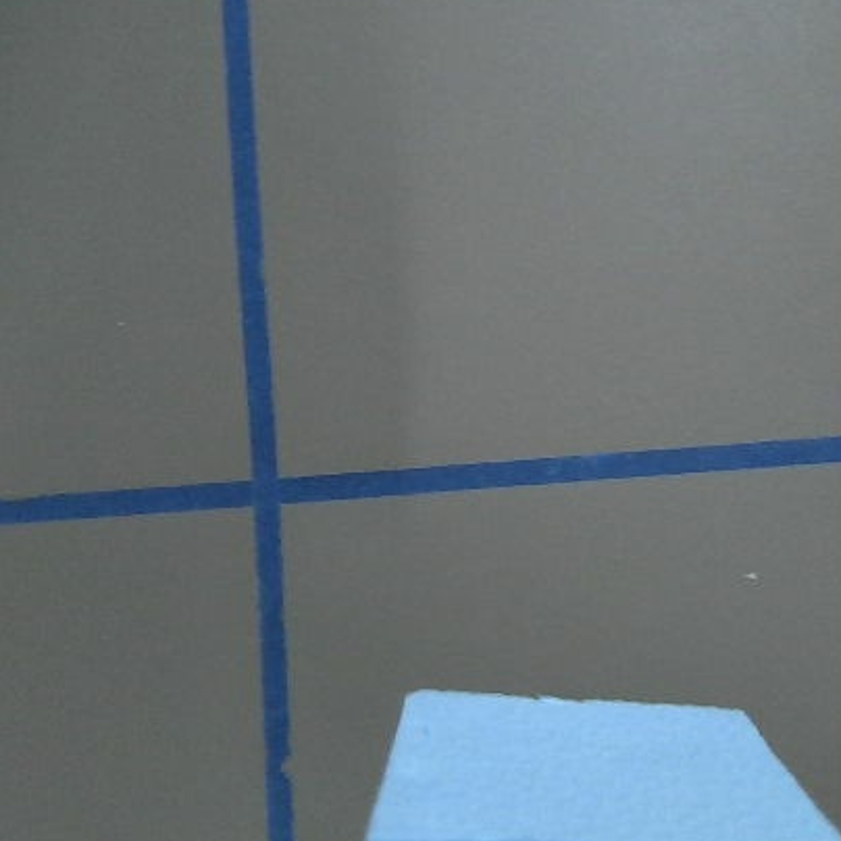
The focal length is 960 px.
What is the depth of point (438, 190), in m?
0.34
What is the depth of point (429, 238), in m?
0.34
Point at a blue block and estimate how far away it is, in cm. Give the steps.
Location: (513, 800)
Endpoints: (379, 798), (808, 798)
Apparent span = 808 - 379 = 429 px
True span: about 5.2 cm
Distance from the camera = focal length * true span / apparent span = 960 * 5.2 / 429 = 11.6 cm
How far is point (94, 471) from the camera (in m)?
0.34
